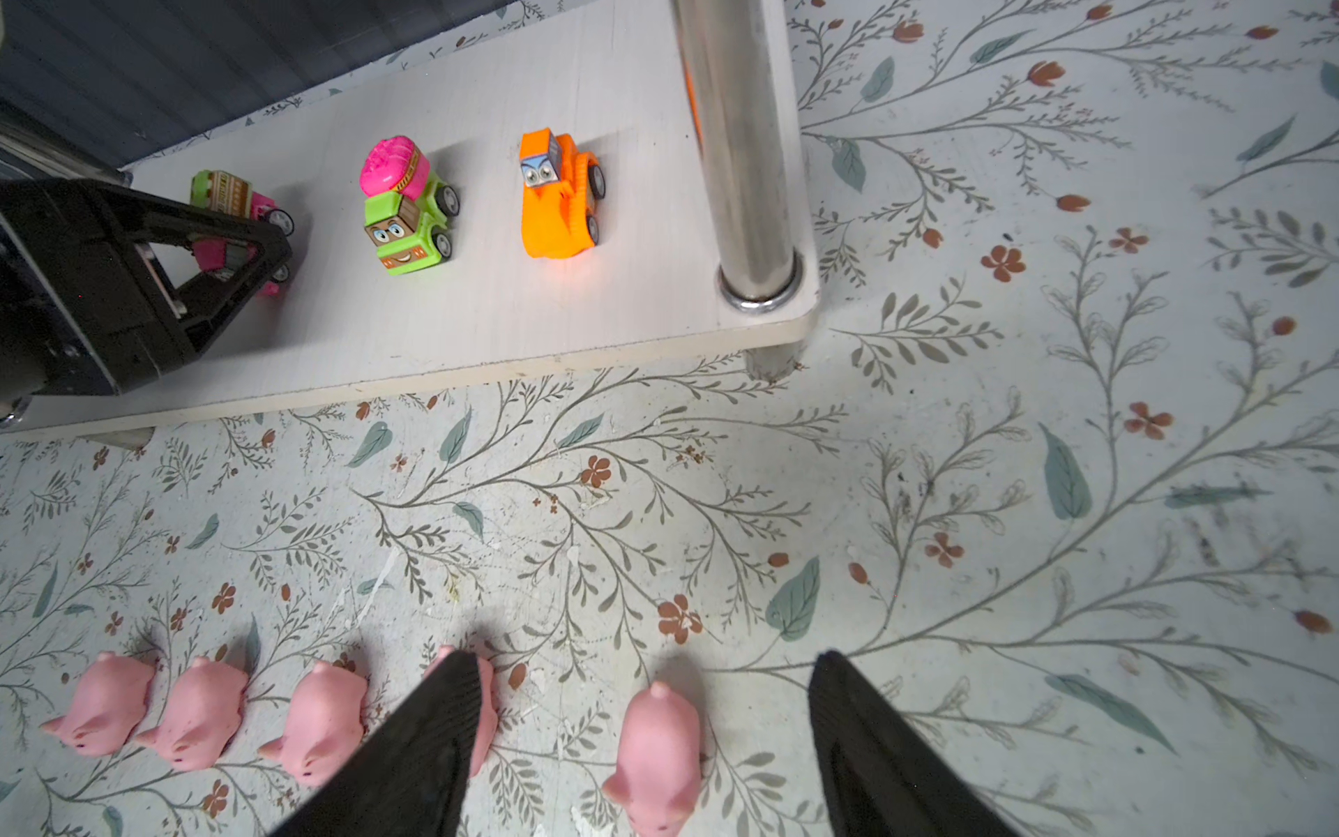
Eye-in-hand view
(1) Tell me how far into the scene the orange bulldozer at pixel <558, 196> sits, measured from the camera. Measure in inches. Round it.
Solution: 7
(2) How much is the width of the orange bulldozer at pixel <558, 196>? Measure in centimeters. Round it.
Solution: 4
